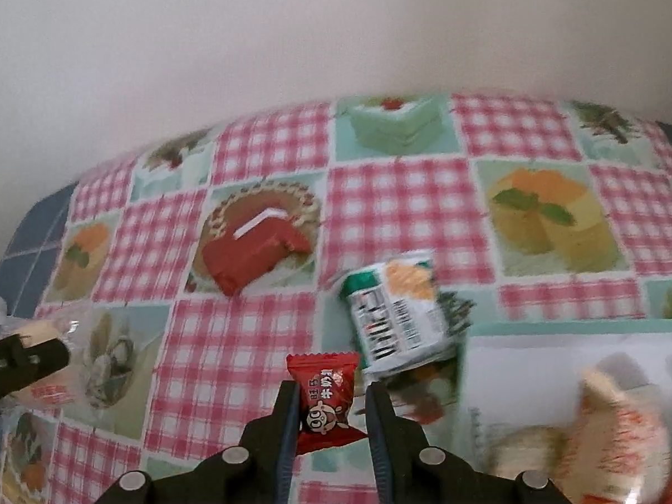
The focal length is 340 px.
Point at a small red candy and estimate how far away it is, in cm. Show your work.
Location: (324, 376)
Edges: (322, 353), (329, 447)
Size in the image = sqrt((329 - 322)^2 + (447 - 353)^2) = 94 px
Physical size: about 3.6 cm
Distance from the camera = focal length * physical size / size in the image = 340 * 3.6 / 94 = 13.0 cm
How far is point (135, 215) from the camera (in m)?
0.335
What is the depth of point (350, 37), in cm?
28.0
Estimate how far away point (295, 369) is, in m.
0.128
